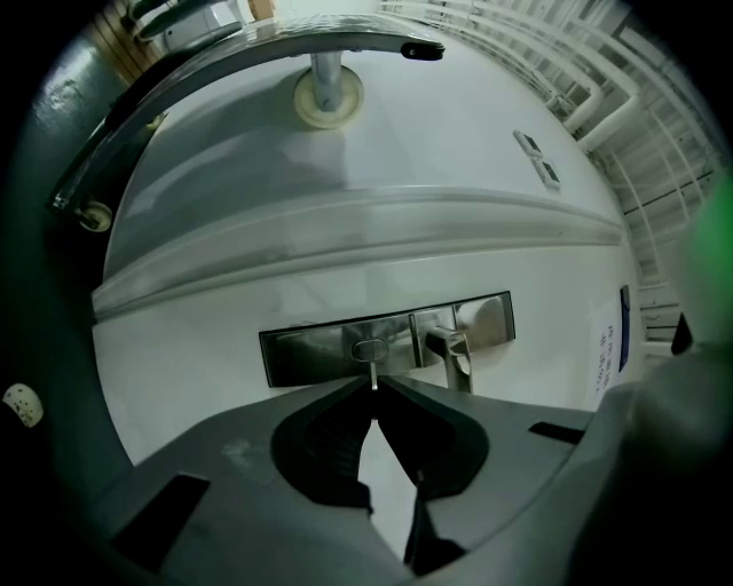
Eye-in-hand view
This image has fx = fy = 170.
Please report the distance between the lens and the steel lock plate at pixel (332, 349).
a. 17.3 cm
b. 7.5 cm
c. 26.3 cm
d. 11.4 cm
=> a
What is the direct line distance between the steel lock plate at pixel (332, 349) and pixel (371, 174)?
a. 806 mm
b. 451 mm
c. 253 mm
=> c
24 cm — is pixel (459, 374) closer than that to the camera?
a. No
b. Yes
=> b
